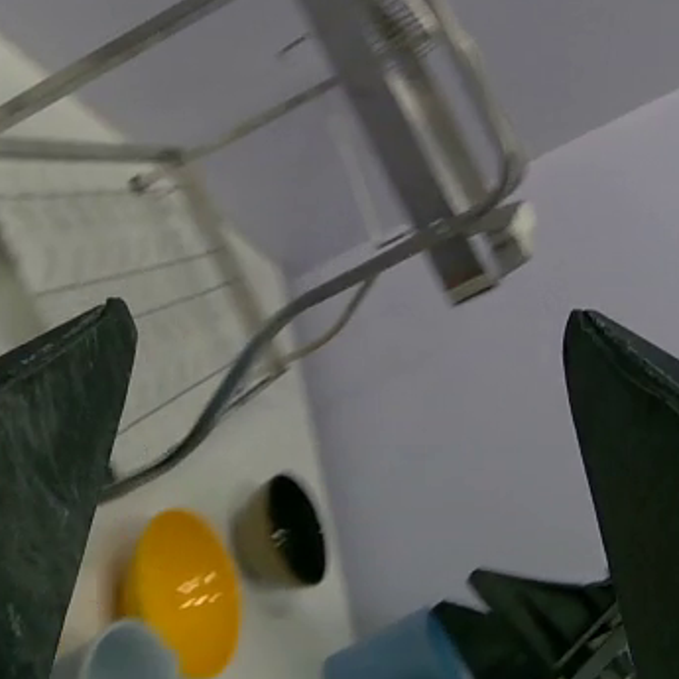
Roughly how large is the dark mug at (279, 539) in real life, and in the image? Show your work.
True span ≈ 10.7 cm
Edges: (279, 475), (279, 585)
Span in the image = 585 - 475 = 110 px
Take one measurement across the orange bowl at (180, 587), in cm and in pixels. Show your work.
True span ≈ 11.6 cm
Edges: (138, 542), (237, 641)
Span in the image = √((237 - 138)² + (641 - 542)²) = 140 px
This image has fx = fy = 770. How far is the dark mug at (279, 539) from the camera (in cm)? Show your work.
Distance from the camera = focal length · true span / span in the image = 770 · 10.7 / 110 = 74.9 cm
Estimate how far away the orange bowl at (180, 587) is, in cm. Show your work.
Distance from the camera = focal length · true span / span in the image = 770 · 11.6 / 140 = 63.8 cm
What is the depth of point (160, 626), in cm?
59.3
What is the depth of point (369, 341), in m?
1.13
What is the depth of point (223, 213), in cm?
109.1
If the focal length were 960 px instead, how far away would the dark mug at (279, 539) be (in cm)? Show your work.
Distance from the camera = focal length · true span / span in the image = 960 · 10.7 / 110 = 93.4 cm
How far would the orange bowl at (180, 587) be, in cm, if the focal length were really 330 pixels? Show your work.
Distance from the camera = focal length · true span / span in the image = 330 · 11.6 / 140 = 27.3 cm
